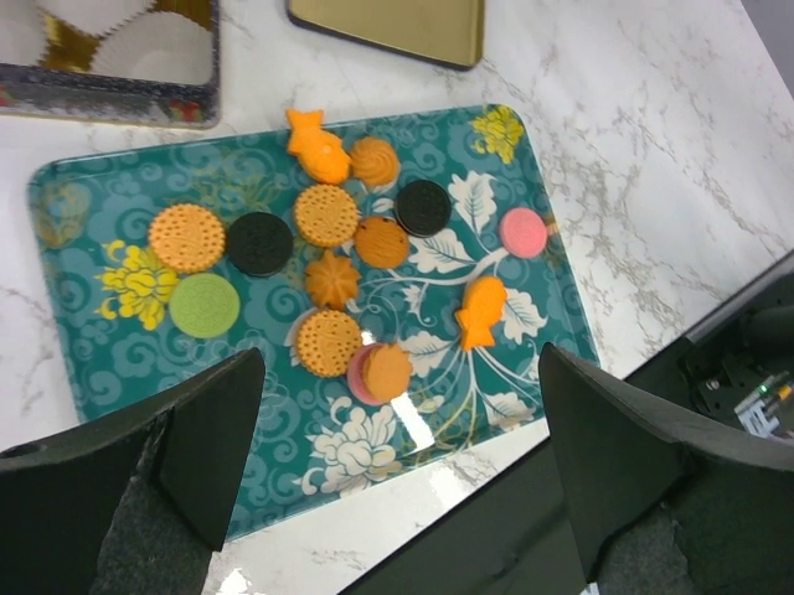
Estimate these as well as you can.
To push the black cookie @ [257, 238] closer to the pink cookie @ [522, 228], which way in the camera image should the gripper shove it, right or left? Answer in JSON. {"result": "right"}
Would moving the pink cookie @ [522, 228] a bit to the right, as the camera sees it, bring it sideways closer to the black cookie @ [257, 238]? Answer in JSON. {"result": "no"}
